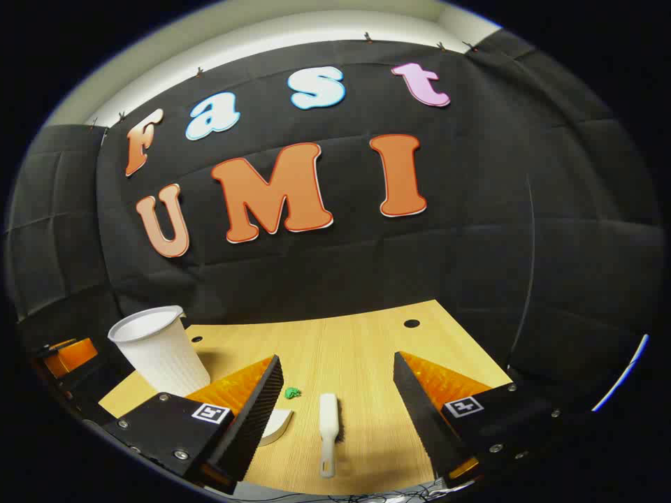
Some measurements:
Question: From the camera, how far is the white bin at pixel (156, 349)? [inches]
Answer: Close to 12.8 inches.

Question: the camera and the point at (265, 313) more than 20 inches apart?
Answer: yes

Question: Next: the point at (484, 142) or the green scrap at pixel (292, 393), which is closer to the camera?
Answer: I'd say the green scrap at pixel (292, 393).

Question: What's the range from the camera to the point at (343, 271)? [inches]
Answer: I'd estimate 31.1 inches.

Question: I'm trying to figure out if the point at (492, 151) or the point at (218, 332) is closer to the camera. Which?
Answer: The point at (492, 151) sits closer.

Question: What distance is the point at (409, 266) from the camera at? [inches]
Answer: The depth is 30.6 inches.

